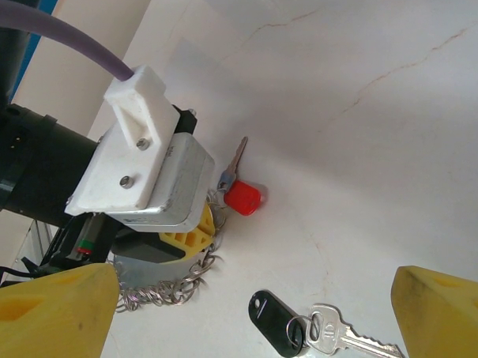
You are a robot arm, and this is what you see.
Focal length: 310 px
[request] Right or left — which way should the gripper go to line up with the black tag?
[reply] Right
[request] Hey, can you tell whether the gripper is left or right of the silver key in this picture?
[reply] Left
[request] Based on this camera view, which vertical direction (up or down) moves the gripper away from the black tag?
[reply] Up
[request] Does a forward move of 10 cm take the gripper's fingertips past the black tag? (Y/N)
[reply] Y
